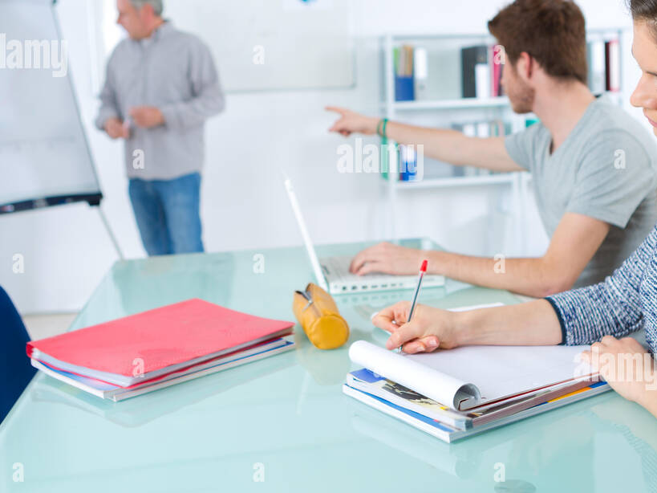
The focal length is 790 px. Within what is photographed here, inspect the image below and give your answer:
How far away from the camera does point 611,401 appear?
42.7 inches

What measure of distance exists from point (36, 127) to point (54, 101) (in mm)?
169

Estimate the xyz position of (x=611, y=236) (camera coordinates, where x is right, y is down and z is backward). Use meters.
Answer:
(0.69, -0.02, -1.89)

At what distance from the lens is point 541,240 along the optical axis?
4651 mm

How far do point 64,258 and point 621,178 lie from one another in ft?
11.3

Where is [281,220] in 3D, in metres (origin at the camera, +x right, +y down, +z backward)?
(-0.27, -0.15, -4.56)

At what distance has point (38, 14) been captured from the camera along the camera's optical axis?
359 cm

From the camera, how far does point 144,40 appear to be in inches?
148

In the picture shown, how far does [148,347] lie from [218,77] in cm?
289

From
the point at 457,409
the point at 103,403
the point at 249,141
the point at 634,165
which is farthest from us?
the point at 249,141

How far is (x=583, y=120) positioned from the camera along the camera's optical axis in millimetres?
1905

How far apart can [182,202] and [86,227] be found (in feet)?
3.01

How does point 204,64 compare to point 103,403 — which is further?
point 204,64

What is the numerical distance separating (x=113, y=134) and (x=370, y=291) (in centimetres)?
228

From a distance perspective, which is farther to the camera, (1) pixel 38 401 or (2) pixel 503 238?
(2) pixel 503 238

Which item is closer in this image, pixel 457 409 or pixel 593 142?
pixel 457 409

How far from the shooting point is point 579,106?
195 centimetres

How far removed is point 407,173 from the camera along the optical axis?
4416 mm

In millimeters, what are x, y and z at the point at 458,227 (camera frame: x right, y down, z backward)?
(785, -114, -4703)

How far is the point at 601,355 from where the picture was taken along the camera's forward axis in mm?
1132

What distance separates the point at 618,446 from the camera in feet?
3.11

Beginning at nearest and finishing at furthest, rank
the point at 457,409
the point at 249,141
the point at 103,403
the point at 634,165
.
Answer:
the point at 457,409, the point at 103,403, the point at 634,165, the point at 249,141

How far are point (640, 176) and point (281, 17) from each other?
3.00 meters
